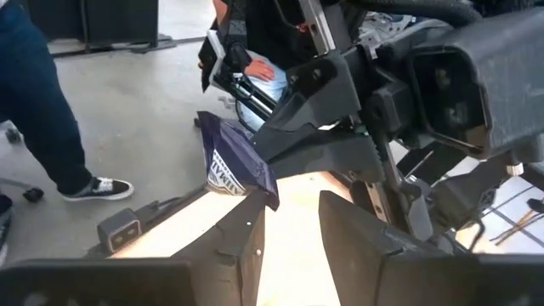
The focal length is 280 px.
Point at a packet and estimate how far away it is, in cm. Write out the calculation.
Position in the image: (234, 166)
Opposite edges: (206, 164), (260, 157)
Size in pixels = √((260 − 206)² + (164 − 157)²) = 54 px
Physical size ≈ 2.5 cm
Distance from the camera = focal length × physical size / size in pixels = 280 × 2.5 / 54 = 13.0 cm
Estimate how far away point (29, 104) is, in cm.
73.5
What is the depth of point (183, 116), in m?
1.880
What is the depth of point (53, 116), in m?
0.807
